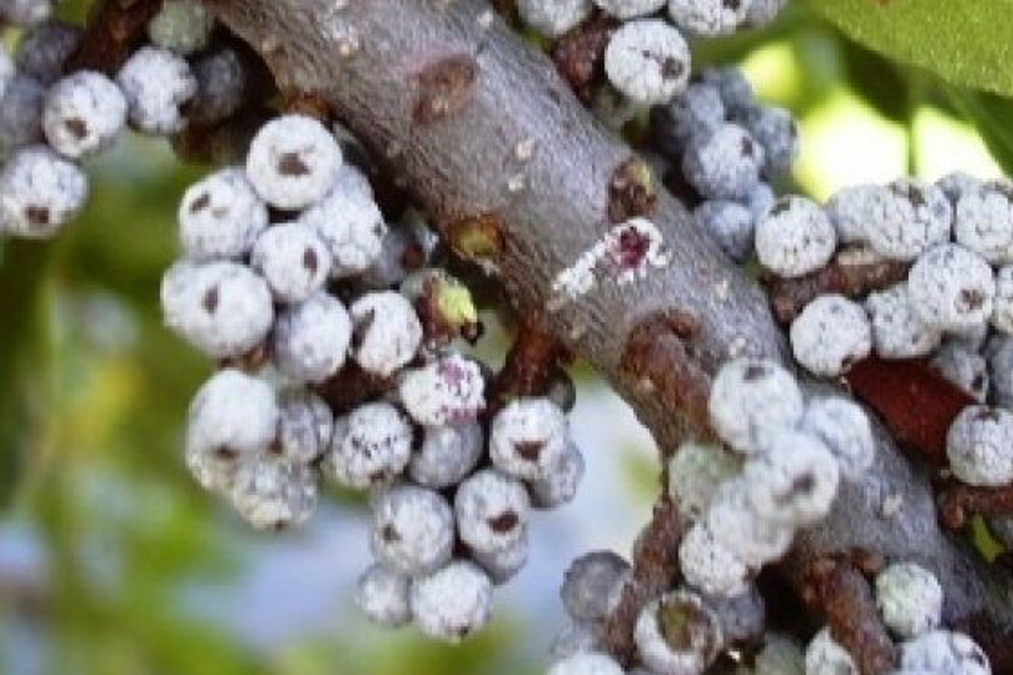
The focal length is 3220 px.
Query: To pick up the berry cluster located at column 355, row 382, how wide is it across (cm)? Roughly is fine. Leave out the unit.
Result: 1
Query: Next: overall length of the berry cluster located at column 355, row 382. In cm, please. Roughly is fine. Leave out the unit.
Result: 2
